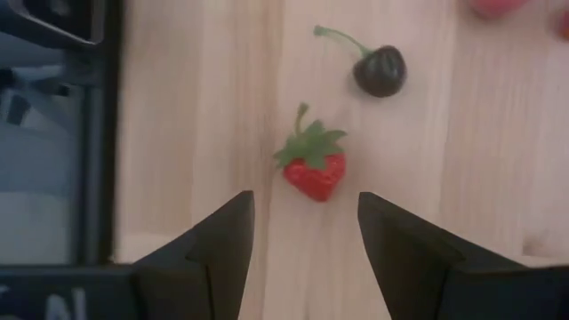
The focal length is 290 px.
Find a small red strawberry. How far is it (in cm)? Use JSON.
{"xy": [311, 158], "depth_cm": 14.4}
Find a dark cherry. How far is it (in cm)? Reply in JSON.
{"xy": [380, 69], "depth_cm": 14.0}
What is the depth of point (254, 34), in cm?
16.4
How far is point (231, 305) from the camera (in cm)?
7.5
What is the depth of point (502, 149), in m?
0.155
